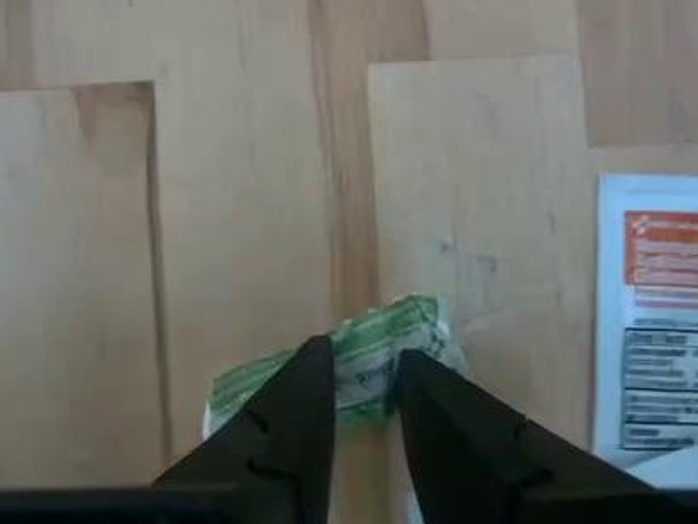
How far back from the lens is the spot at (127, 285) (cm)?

9.6 centimetres

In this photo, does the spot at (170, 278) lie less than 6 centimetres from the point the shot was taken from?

no

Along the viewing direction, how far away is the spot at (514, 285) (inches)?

3.9 inches

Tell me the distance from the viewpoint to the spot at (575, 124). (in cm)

10.0 centimetres

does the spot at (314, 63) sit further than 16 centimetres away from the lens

no

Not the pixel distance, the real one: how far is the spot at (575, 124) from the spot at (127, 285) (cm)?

8.5 centimetres

